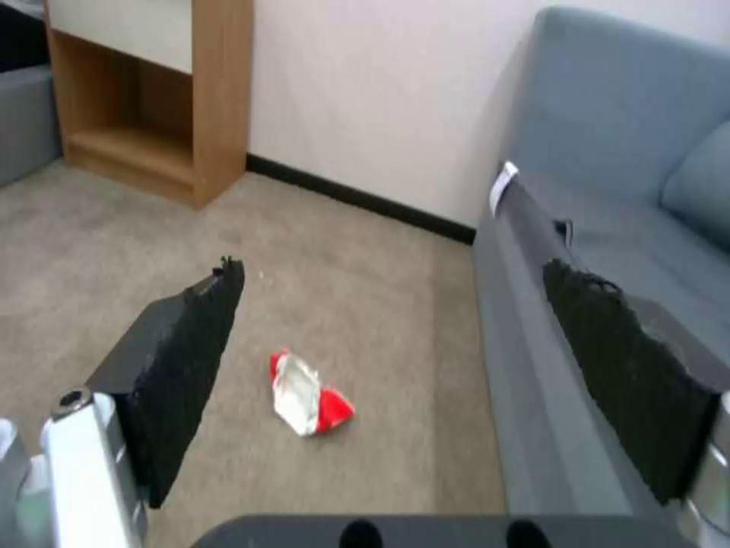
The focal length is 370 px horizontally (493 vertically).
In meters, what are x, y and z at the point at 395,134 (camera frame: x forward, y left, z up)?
(1.206, -0.097, 0.344)

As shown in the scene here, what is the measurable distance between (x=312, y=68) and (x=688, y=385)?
4.027ft

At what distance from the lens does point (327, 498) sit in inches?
21.23

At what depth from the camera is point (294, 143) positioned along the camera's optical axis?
1263 mm

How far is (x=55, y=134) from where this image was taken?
40.30 inches

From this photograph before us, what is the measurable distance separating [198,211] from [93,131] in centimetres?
38.9

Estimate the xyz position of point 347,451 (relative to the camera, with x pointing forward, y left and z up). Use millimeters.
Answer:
(602, 31, -216)

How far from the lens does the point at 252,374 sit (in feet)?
2.21

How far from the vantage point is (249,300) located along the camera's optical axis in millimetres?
816

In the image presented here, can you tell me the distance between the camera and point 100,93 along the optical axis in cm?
109.0

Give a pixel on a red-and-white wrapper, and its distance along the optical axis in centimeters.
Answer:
(308,391), 60.4 centimeters

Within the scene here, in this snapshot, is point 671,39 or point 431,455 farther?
point 671,39

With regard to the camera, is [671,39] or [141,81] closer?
[671,39]

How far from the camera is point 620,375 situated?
0.09 meters

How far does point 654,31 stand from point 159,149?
4.422ft

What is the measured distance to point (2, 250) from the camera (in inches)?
29.40

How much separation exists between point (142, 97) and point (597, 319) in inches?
58.93

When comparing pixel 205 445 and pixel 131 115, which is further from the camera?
pixel 131 115
